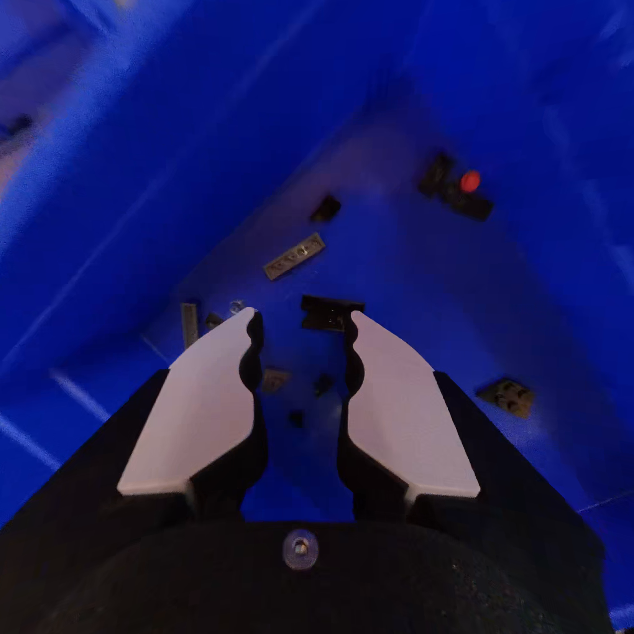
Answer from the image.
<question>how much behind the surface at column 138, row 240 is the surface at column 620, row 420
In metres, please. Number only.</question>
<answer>0.073</answer>
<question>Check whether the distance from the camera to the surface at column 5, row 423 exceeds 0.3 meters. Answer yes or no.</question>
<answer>No</answer>
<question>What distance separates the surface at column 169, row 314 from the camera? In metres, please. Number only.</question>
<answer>0.171</answer>
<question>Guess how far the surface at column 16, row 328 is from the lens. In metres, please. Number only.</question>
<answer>0.088</answer>
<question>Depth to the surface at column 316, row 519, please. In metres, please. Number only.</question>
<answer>0.199</answer>
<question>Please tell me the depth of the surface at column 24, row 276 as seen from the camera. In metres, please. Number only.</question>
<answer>0.074</answer>
